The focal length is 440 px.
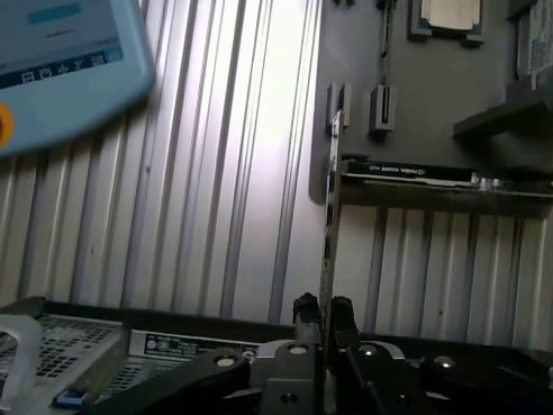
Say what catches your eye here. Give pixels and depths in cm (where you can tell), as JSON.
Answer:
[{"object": "ram", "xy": [329, 205]}, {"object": "teach pendant", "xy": [19, 5], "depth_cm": 32.2}]

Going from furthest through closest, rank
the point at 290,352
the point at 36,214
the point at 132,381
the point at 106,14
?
the point at 36,214 → the point at 106,14 → the point at 132,381 → the point at 290,352

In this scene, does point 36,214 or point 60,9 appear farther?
point 36,214

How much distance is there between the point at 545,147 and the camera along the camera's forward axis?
1.203 ft

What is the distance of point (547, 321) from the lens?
0.370 m

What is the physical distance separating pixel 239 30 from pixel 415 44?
148mm

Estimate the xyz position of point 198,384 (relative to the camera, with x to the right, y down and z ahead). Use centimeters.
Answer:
(-1.6, 3.7, 9.5)

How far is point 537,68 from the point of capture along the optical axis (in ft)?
1.081

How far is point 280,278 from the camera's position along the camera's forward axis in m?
0.361

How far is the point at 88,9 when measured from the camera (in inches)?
12.61

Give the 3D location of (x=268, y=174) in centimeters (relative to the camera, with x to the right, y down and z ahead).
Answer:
(-0.7, -2.7, 36.2)

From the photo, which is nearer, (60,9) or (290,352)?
(290,352)

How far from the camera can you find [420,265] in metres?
0.369

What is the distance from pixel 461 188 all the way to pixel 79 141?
29.1 centimetres

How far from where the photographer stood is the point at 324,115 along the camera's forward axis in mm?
361

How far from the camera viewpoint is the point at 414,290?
0.368 meters

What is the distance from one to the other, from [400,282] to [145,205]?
0.715 feet

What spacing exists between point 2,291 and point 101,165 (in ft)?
0.400
